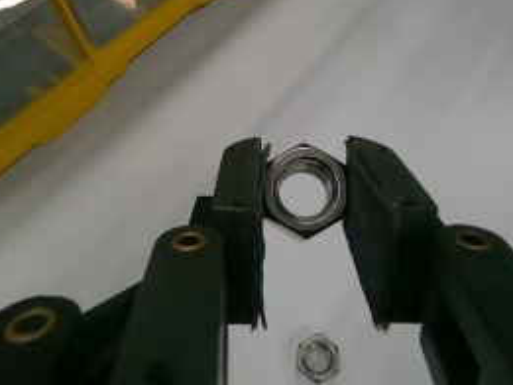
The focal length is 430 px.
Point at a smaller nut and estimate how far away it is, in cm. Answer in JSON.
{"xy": [315, 344], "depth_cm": 22.3}
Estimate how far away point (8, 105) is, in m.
0.273
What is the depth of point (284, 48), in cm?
33.9
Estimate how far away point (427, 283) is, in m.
0.066
